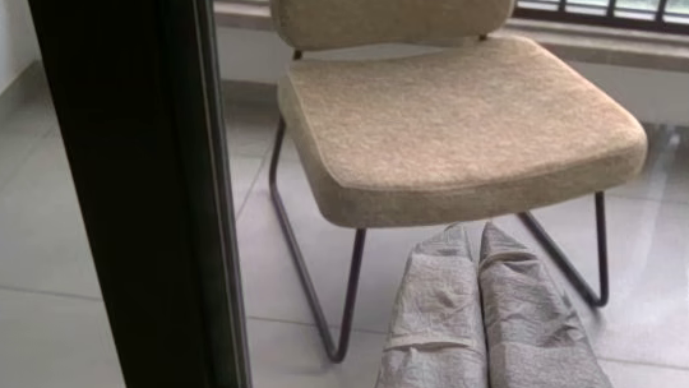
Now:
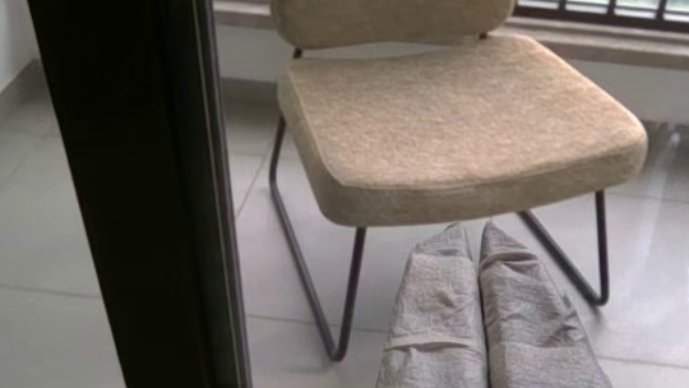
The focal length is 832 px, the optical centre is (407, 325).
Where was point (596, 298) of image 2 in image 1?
[596, 299]
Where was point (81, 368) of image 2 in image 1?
[81, 369]
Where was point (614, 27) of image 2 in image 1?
[613, 29]
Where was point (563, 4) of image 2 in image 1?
[562, 6]
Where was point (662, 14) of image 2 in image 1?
[662, 16]
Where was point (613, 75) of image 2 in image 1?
[612, 77]
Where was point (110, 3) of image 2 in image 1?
[110, 4]
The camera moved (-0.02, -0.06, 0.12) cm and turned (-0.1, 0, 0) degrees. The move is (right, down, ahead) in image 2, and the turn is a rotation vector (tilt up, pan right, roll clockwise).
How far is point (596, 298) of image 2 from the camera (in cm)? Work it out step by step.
In image 1: (596, 299)
Lens distortion: small
Corrected for the turn = (596, 299) rotated by (0.1, 0, 0) degrees = (596, 298)
Parallax in x = 596 - 596 = 0 px, too small to triangulate
Depth by eye ≈ 170.9 cm
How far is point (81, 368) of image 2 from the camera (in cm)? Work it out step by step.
In image 1: (81, 369)
Lens distortion: small
Corrected for the turn = (81, 369) rotated by (0.1, 0, 0) degrees = (81, 368)
Parallax in x = 81 - 81 = 0 px, too small to triangulate
Depth by eye ≈ 155.8 cm
